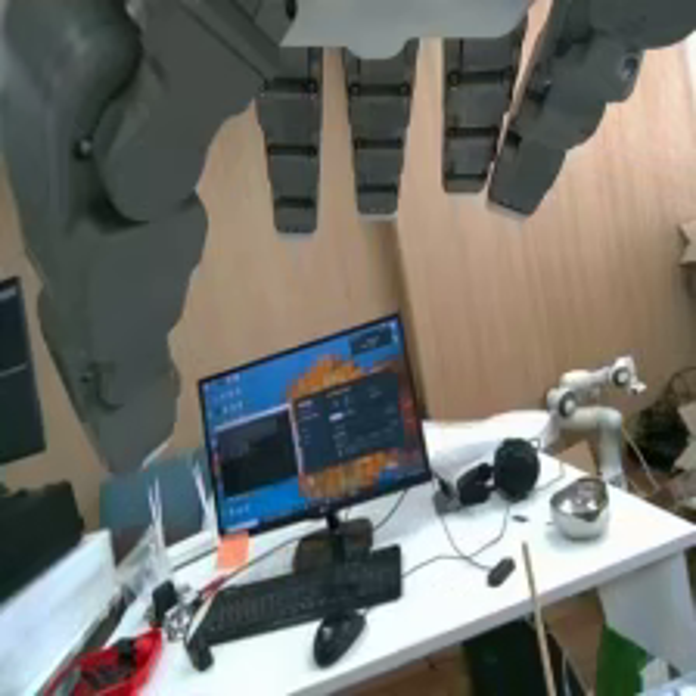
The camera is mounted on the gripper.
(1) Guess how far the spot at pixel (x=405, y=206) is from the lens.
(1) 394 cm
(2) 259 cm
Solution: 2
(2) Depth comparison between the spot at pixel (x=669, y=644) and the spot at pixel (x=427, y=225): which is farther?
(1) the spot at pixel (x=669, y=644)
(2) the spot at pixel (x=427, y=225)
Solution: 2
(3) How far does the camera sit from the spot at pixel (x=411, y=349)?
(1) 269 cm
(2) 168 cm
Solution: 1
